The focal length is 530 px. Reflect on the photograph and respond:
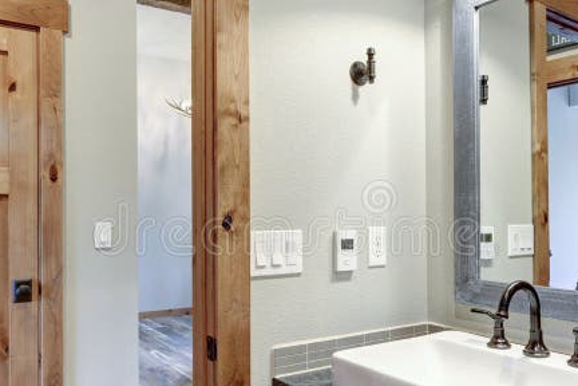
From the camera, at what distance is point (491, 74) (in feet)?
5.02

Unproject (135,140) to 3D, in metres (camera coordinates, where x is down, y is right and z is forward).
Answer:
(-0.25, -0.72, 2.53)

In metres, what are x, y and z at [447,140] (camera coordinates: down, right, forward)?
(-0.16, 0.49, 1.63)

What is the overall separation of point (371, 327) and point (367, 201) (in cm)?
38

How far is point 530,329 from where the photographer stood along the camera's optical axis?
127 cm

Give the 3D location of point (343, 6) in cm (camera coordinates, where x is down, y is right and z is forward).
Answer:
(-54, 16, 155)

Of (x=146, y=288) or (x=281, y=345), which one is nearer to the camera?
(x=281, y=345)

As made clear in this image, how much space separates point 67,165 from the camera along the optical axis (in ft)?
7.70

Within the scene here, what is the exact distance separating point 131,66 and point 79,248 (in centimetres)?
88

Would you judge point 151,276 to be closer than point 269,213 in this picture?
No

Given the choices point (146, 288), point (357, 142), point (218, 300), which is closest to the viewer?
point (218, 300)

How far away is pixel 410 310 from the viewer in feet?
5.40

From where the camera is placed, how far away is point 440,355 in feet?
4.59

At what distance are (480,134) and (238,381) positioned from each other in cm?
96

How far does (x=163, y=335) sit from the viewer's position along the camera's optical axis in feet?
17.6

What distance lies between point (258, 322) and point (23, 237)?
1.36m

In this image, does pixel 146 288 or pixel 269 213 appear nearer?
pixel 269 213

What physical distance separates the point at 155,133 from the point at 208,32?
4975 millimetres

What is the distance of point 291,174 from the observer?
4.73ft

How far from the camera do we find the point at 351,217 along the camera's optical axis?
154 centimetres

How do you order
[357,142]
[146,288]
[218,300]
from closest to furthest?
[218,300] < [357,142] < [146,288]

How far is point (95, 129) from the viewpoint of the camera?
2.43 m

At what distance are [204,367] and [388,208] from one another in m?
0.71
